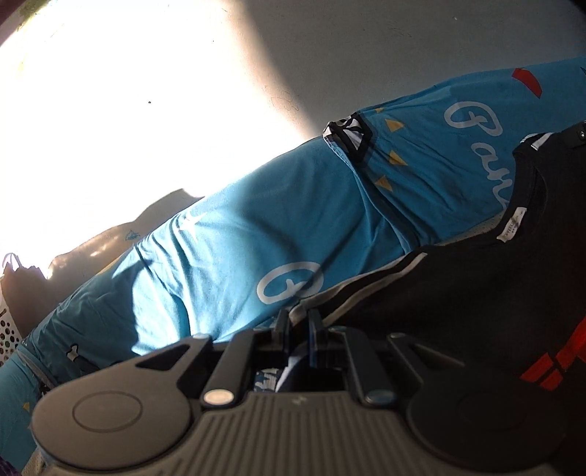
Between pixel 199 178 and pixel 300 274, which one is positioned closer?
pixel 300 274

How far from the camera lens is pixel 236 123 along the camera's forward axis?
335 millimetres

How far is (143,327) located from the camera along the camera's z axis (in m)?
0.311

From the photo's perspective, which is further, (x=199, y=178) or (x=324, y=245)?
(x=199, y=178)

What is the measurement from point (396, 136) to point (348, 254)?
141 mm

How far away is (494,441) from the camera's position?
0.116 feet

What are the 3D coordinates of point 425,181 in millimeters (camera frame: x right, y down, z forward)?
(135, -77, 265)

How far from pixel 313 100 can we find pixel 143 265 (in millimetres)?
309

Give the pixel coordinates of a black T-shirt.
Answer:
[476,293]

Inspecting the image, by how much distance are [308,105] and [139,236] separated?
0.317 meters

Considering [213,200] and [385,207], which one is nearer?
[385,207]

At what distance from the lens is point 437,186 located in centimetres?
26.4

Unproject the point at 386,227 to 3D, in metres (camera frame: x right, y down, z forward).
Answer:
(0.089, -0.026, 0.269)

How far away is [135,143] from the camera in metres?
0.333

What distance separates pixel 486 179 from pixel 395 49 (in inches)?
9.09

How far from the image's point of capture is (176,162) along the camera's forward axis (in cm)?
34.7

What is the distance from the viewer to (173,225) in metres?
0.307

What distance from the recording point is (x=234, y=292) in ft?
0.969

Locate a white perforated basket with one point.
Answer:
[7, 330]
